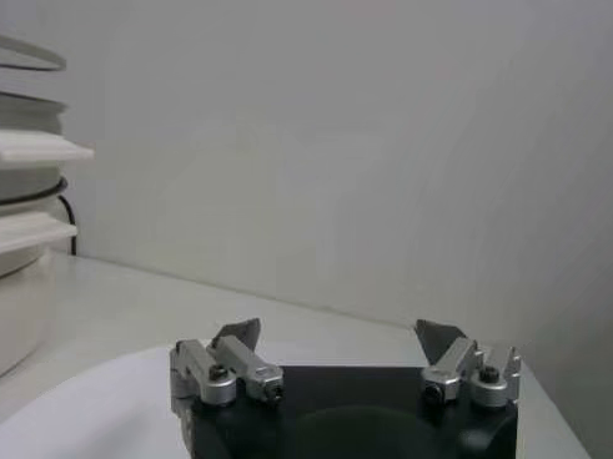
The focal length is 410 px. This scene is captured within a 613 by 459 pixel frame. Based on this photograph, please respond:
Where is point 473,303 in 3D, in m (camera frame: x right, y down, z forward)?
(0.212, 0.094, 0.510)

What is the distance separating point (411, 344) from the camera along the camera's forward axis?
1.627ft

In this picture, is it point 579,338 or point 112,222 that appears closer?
point 579,338

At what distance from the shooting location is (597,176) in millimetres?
449

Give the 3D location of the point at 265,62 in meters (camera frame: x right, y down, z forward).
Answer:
(-0.052, -0.213, 0.525)

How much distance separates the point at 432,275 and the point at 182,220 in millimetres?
347

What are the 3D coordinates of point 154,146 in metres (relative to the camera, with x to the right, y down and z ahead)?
(-0.209, -0.114, 0.568)

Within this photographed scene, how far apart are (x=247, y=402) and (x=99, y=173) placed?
0.54 m

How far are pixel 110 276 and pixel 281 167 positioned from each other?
0.907 ft

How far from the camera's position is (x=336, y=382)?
0.16 m

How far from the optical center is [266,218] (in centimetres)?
55.2

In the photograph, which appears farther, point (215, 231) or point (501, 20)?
point (215, 231)

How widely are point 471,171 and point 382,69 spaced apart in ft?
0.53

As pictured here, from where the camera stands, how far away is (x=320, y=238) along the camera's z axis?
539 mm

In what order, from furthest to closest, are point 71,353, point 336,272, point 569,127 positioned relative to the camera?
1. point 336,272
2. point 569,127
3. point 71,353

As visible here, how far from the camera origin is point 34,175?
1.054 ft

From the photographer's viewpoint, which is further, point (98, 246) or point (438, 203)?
point (98, 246)

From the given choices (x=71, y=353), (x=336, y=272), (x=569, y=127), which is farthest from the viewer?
(x=336, y=272)

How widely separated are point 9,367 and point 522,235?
1.743 ft

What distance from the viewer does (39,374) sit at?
0.35m

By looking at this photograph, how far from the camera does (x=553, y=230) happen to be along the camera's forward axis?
47.1 cm

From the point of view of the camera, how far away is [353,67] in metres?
0.49

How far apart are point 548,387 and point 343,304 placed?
11.12 inches
